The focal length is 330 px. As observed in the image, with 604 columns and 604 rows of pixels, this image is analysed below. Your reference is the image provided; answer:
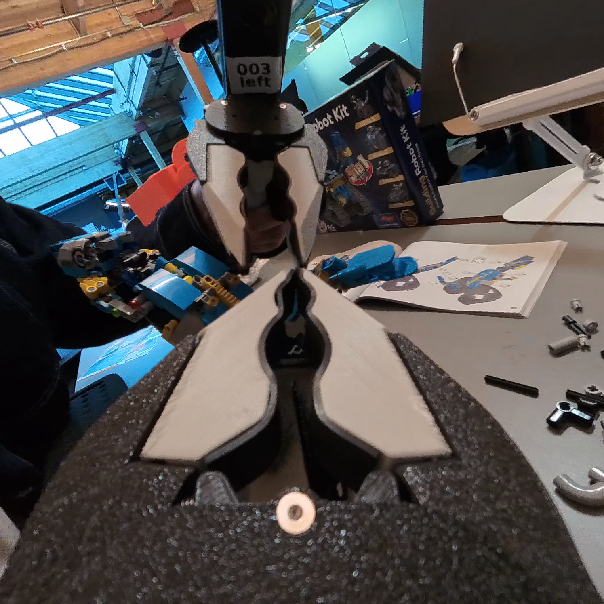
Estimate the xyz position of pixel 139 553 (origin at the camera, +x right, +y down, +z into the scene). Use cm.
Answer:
(-2.3, 3.6, 4.7)

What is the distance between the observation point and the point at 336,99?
472 mm

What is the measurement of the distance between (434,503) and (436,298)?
0.30 m

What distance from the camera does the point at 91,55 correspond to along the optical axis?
14.634 ft

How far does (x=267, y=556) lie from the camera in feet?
0.15

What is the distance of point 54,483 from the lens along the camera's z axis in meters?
0.06

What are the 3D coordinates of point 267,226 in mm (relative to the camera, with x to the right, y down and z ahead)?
(-29, -64, 275)

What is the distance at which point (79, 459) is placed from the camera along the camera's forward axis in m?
0.06

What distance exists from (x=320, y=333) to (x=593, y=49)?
0.35 m

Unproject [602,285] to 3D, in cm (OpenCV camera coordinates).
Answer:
(23.7, -1.3, 25.8)

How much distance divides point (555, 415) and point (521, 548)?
17.2 cm

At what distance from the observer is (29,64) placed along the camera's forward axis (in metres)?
4.15

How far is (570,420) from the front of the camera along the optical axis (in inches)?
7.17

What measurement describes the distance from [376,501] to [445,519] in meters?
0.01

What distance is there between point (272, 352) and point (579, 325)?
0.795 feet

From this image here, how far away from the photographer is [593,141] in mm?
1952

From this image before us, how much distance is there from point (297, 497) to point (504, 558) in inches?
1.23

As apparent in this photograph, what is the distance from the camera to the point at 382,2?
12.405 feet
